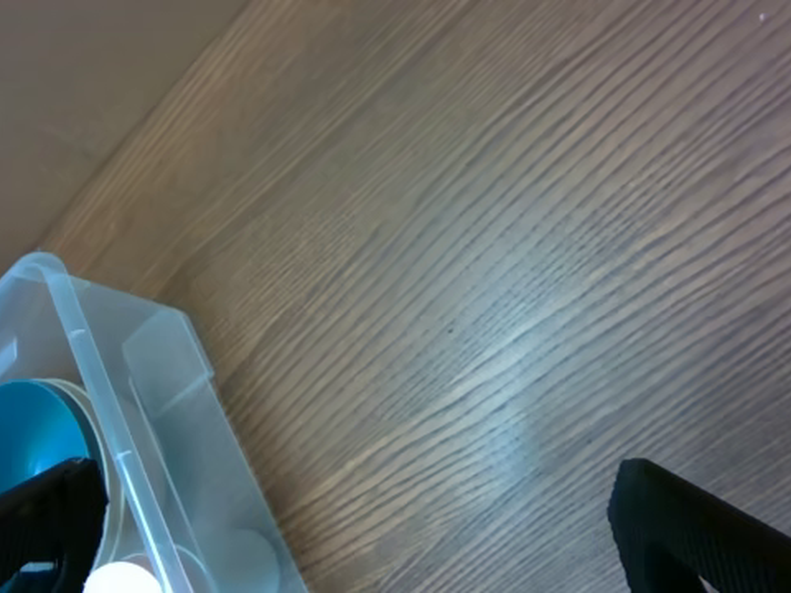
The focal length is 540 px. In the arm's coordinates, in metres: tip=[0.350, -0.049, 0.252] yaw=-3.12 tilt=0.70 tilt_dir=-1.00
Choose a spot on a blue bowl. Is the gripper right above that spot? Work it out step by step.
Blue bowl: at (27, 430)
Going straight down, the gripper lands at: (519, 410)
Error right in the image ~ -0.381 m
Error up in the image ~ -0.027 m
Image right, in the arm's axes = (cos(yaw), sin(yaw)) = (cos(-3.12), sin(-3.12)) = (-1.000, -0.022)
Image up, in the arm's axes = (-sin(yaw), cos(yaw)) = (0.022, -1.000)
Move = error right * image right + error up * image up = -0.381 * (-1.000, -0.022) + (-0.027) * (0.022, -1.000) = (0.380, 0.035) m
New position = tip + move = (0.350, -0.049) + (0.380, 0.035) = (0.730, -0.014) m
Distance to move = sqrt(0.380**2 + 0.035**2) = 0.382 m
Lined up (within 0.02 m)? 0.382 >= 0.02, so no
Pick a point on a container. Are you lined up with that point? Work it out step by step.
Container: at (60, 307)
Going straight down, the gripper lands at: (519, 410)
Error right in the image ~ -0.258 m
Error up in the image ~ 0.061 m
Image right, in the arm's axes = (cos(yaw), sin(yaw)) = (cos(-3.12), sin(-3.12)) = (-1.000, -0.022)
Image up, in the arm's axes = (-sin(yaw), cos(yaw)) = (0.022, -1.000)
Move = error right * image right + error up * image up = -0.258 * (-1.000, -0.022) + 0.061 * (0.022, -1.000) = (0.259, -0.055) m
New position = tip + move = (0.350, -0.049) + (0.259, -0.055) = (0.609, -0.104) m
Distance to move = sqrt(0.259**2 + (-0.055)**2) = 0.265 m
Lined up (within 0.02 m)? 0.265 >= 0.02, so no
